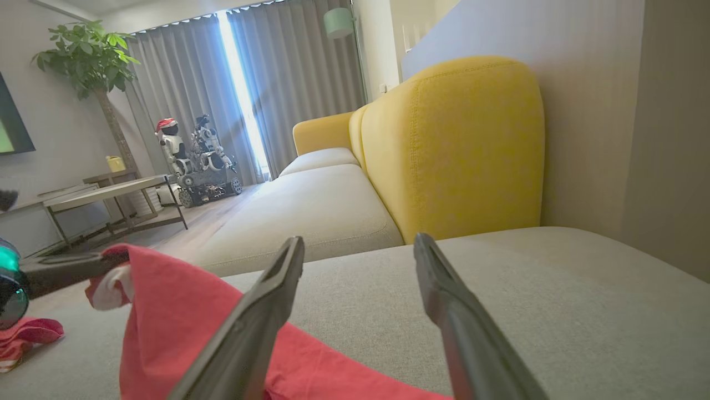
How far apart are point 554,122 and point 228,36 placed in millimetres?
3940

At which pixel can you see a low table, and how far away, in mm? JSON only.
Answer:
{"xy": [106, 191], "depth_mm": 1751}

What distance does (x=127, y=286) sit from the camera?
237mm

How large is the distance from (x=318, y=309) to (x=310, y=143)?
279.2 centimetres

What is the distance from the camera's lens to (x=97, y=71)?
8.451 feet

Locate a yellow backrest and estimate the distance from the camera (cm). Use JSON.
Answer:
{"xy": [455, 149], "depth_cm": 54.9}

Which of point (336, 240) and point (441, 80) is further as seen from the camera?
point (336, 240)

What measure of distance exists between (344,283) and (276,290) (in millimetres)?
308

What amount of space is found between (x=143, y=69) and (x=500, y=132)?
14.454 feet

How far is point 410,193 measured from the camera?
0.610 meters

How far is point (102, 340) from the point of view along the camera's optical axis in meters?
0.354

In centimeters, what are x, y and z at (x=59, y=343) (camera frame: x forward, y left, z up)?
(36.7, 42.5, -17.4)

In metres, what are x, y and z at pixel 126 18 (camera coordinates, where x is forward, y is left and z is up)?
(3.089, 2.741, 2.440)

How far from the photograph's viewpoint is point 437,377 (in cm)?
22.7

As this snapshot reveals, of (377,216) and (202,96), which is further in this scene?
(202,96)

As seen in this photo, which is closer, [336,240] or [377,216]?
[336,240]

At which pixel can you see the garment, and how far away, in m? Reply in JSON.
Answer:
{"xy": [183, 317], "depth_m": 0.237}

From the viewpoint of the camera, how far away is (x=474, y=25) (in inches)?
31.13

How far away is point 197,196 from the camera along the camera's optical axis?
3.164m

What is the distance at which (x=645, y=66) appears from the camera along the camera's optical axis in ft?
1.210
